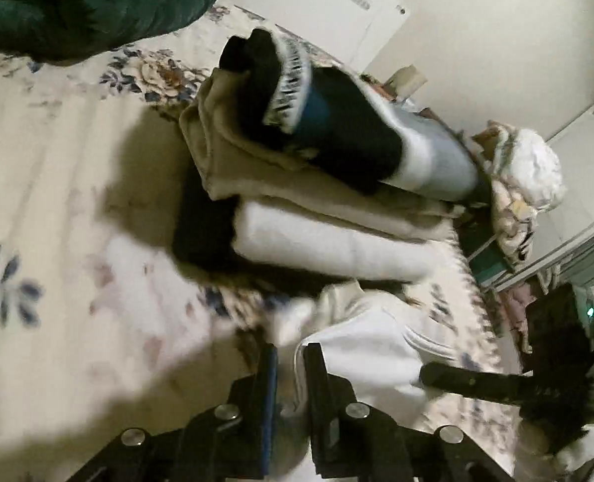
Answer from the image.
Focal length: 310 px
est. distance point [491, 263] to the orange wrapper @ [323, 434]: no orange wrapper visible
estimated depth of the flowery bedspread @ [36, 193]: 18 centimeters
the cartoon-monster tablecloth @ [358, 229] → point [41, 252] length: cartoon-monster tablecloth not found
